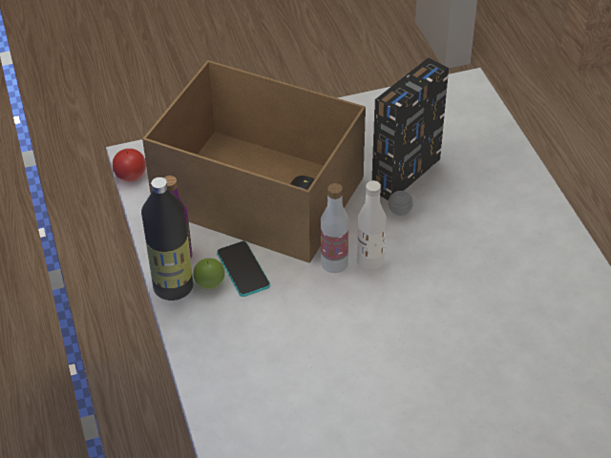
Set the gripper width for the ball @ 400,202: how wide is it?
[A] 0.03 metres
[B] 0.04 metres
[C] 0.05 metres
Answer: C
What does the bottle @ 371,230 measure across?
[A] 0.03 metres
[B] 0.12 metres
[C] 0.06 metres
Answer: C
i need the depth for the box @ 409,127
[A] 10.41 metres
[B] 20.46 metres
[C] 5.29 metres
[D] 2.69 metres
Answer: D
